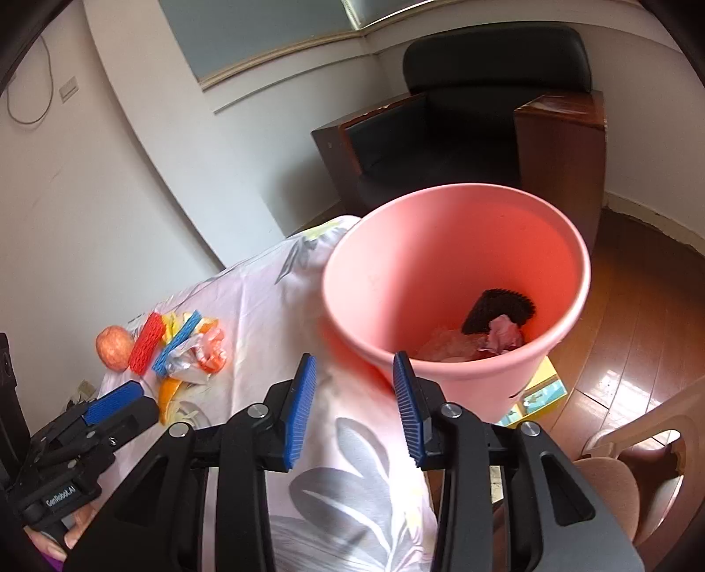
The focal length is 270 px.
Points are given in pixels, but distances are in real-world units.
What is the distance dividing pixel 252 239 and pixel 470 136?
932 mm

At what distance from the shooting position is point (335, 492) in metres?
0.131

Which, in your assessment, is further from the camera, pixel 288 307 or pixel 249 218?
pixel 249 218

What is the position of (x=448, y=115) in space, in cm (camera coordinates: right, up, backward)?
(36.4, 67.6, -84.1)

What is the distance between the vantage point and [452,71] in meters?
0.743

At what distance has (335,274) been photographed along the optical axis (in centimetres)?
23.9

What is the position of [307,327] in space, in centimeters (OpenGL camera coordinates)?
(-4.2, -3.3, -24.0)

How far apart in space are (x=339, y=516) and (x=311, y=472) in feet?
0.123

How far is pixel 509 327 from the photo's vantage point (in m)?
0.278

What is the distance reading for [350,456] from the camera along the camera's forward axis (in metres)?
0.149

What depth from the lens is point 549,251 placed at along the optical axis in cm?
20.3

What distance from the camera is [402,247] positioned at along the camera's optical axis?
1.014 ft

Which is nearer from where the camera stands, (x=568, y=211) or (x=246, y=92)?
(x=568, y=211)

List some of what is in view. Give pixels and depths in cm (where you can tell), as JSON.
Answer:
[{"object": "apple", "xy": [115, 348]}, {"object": "box", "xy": [536, 394], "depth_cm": 28.7}, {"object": "plastic chair", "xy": [639, 462]}, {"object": "pink bin", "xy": [454, 282], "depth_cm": 33.6}]

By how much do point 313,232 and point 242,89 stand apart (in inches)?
41.26

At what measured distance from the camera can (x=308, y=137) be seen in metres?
1.186

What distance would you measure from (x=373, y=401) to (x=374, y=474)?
6.0 centimetres

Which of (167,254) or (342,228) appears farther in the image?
(167,254)
